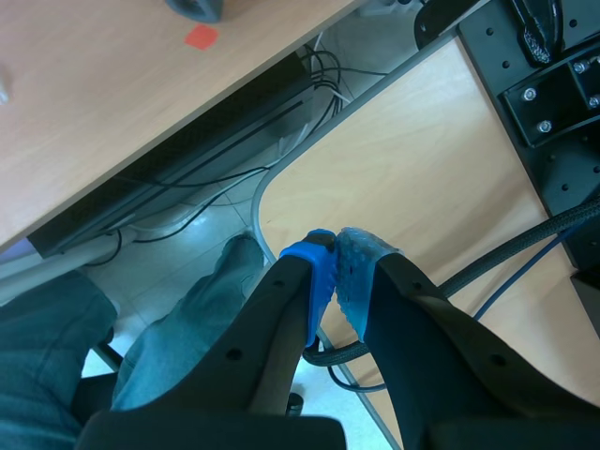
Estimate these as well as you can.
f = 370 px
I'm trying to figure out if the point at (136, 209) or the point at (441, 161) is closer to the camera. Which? The point at (441, 161), it seems.
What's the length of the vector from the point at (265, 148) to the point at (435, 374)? Straight line: 35.7 in.
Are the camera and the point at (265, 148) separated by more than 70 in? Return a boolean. false
